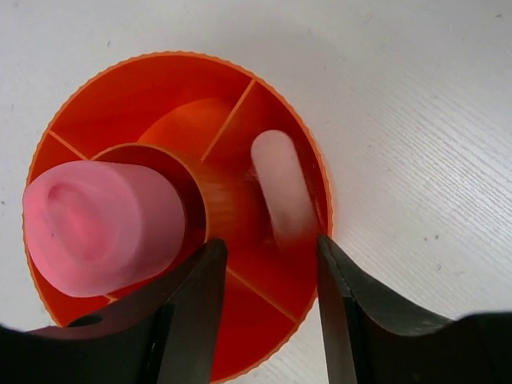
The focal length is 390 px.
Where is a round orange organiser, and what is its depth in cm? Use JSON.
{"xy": [184, 114], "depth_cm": 23.9}
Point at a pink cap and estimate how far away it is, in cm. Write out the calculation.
Position in the image: (104, 222)
Edges: (96, 163), (112, 291)
Size in the image = sqrt((112 - 96)^2 + (291 - 163)^2) = 129 px
Real size: about 4.0 cm
Depth = focal length * real size / size in the image = 390 * 4.0 / 129 = 12.1 cm
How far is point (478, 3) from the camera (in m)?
0.24
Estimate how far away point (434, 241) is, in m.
0.24
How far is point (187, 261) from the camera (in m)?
0.12
